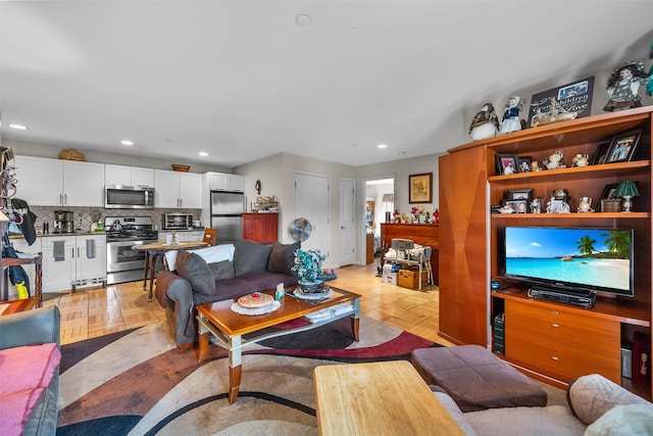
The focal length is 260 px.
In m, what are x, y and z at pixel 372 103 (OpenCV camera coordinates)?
(0.50, -1.22, 2.77)

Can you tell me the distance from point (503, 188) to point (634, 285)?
3.50 ft

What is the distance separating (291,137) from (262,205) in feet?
5.38

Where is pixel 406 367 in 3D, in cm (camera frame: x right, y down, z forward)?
(33, 62, 108)

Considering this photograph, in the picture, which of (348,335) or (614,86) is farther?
(348,335)

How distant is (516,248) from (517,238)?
87 mm

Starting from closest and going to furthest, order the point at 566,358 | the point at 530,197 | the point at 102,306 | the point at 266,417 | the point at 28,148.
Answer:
the point at 266,417, the point at 566,358, the point at 530,197, the point at 102,306, the point at 28,148

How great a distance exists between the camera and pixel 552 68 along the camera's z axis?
2.06 meters

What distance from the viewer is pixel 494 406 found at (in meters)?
1.18

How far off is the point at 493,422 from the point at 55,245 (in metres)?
5.58

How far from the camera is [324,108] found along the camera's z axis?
2900 mm

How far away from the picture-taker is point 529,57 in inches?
75.8

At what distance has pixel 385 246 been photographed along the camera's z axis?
5.24 meters

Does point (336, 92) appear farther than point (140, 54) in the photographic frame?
Yes

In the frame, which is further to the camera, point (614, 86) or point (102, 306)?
point (102, 306)

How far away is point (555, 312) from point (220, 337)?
7.84 ft

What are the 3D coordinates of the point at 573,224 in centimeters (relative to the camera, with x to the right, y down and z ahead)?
(202, 5, 212)

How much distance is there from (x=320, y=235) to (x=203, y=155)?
2.87m

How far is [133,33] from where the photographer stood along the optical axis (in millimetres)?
1683

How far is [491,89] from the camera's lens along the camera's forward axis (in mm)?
2404

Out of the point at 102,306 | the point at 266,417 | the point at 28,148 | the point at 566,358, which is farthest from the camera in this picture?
the point at 28,148

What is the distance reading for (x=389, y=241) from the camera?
517 centimetres

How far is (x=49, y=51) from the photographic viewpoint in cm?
187
